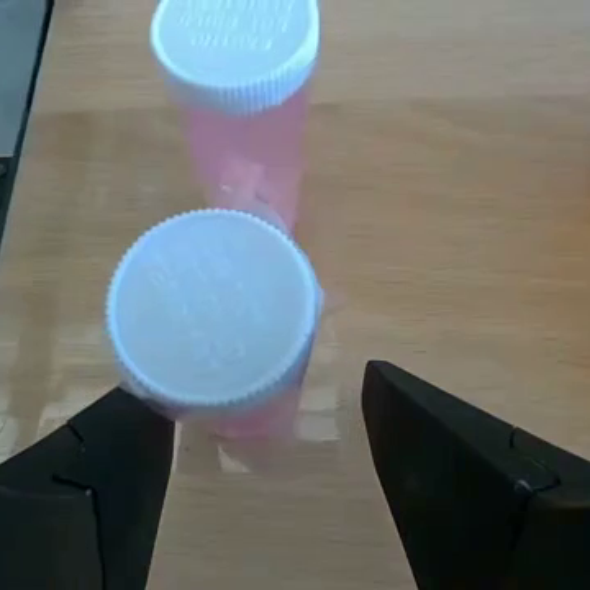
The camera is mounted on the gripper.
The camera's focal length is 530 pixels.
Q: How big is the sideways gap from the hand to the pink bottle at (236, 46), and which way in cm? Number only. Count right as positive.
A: -0.8
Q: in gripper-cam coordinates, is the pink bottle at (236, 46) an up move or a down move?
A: up
